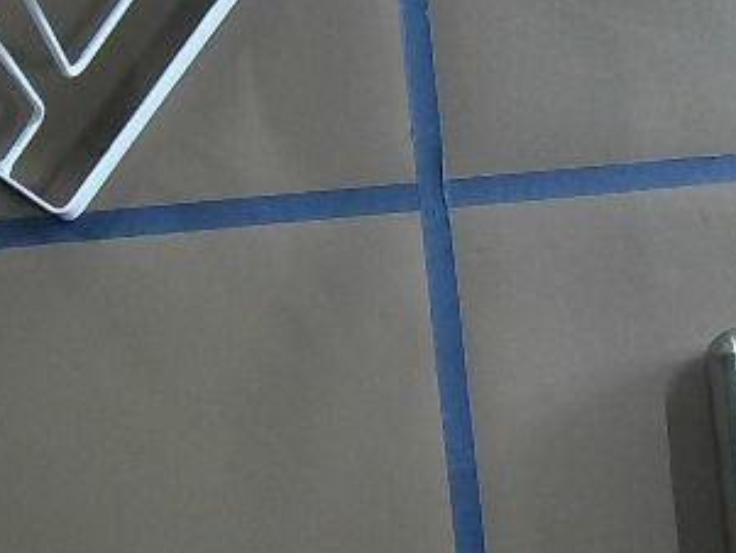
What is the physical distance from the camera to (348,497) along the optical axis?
0.377 metres

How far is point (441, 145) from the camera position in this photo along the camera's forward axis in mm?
395

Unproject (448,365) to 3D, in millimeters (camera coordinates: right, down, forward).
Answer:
(27, 30, 385)

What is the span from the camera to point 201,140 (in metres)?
0.391

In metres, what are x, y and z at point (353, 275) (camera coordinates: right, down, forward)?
(-0.005, 0.000, 0.387)

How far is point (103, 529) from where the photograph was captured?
0.371 meters

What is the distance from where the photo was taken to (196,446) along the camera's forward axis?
14.82 inches

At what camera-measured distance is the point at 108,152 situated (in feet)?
1.253

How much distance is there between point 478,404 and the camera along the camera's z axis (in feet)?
1.259

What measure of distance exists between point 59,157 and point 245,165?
0.062 metres

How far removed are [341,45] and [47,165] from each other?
10.8cm

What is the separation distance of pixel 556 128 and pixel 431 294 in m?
0.073

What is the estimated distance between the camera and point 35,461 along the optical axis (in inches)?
14.67

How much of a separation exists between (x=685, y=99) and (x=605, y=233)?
2.20 inches

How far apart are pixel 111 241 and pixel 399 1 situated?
0.424 ft

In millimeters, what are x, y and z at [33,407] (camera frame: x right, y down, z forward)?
(-111, 43, 375)

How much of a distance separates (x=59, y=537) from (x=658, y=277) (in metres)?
0.220

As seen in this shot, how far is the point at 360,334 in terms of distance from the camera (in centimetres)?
38.5

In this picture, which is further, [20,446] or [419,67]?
[419,67]

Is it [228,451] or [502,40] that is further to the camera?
[502,40]
